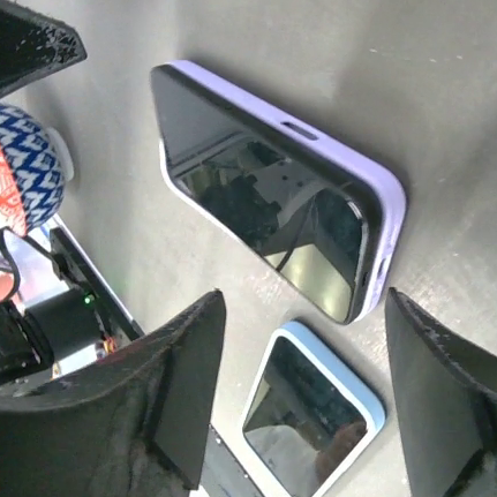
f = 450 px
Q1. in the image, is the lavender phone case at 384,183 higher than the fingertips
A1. Yes.

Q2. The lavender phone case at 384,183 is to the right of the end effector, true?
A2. yes

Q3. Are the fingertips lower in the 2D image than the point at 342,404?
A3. No.

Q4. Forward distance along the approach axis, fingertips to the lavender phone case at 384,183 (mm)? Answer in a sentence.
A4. The forward offset of the lavender phone case at 384,183 from the gripper's fingertips along the gripper's axis is 39 millimetres.

